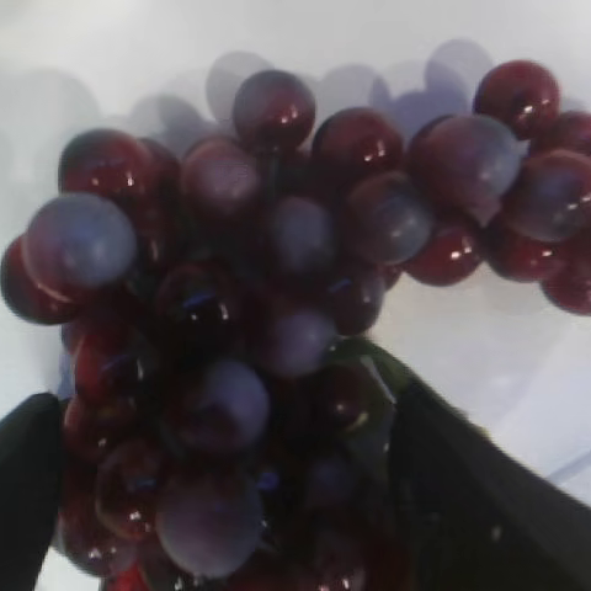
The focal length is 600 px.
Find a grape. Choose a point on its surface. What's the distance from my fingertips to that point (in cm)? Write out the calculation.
Where the fingertips would meet: at (226, 435), depth ≈ 12.0 cm
Grape: at (517, 92), depth ≈ 13.3 cm
Ahead = object depth − fingertip depth = 13.3 − 12.0 = 1.3 cm
Right of the fingertips ≈ 6.3 cm
Down from the fingertips ≈ -7.1 cm
Straight-line distance = √(ahead² + right² + down²) = √(1.3² + 6.3² + (-7.1)²) = 9.6 cm
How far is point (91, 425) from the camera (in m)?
0.112
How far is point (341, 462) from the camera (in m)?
0.117
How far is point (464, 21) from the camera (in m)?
0.152
